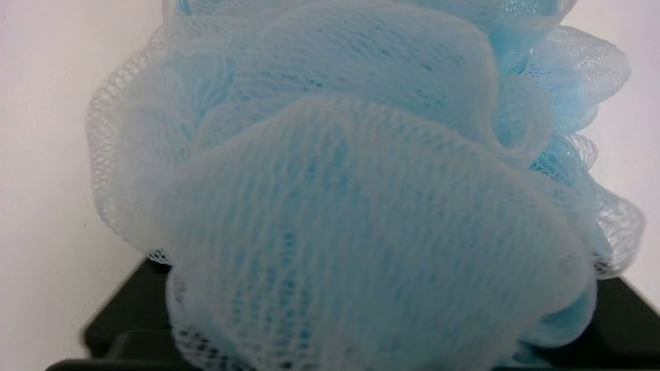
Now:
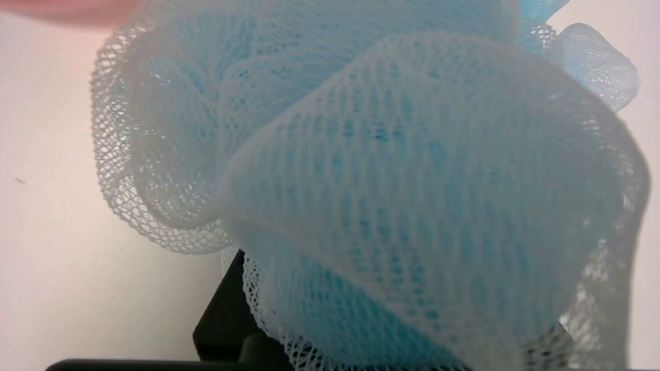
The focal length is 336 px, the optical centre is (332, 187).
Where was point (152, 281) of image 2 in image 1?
[53, 229]
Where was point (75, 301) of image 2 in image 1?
out of view
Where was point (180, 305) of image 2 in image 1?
[98, 255]
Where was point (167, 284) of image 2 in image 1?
[73, 231]
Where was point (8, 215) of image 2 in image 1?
out of view
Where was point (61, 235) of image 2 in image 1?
out of view
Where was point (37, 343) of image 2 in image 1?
out of view
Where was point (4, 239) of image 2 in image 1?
out of view
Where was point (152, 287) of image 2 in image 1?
[56, 236]
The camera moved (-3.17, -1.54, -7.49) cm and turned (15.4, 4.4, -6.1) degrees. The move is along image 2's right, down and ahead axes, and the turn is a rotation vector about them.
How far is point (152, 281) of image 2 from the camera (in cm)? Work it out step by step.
Match in image 1: (53, 229)
Lens distortion: small
With the camera's turn undone = (53, 229) rotated by (-15.4, -4.4, 6.1) degrees = (-23, 296)
Shift in x = -23 - 152 = -175 px
Pixels from centre = -23 - 332 = -355 px
Depth = (focal length * move right - pixels from centre * move ahead) / shift = (336 * (-3.17) - (-355) * (-7.49)) / (-175) = (-1065.12 - 2658.95) / (-175) = -3724.07 / (-175) = 21.3 cm
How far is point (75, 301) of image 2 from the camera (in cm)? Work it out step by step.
Match in image 1: out of view, so can't triangulate
Depth by eye ≈ 20.9 cm
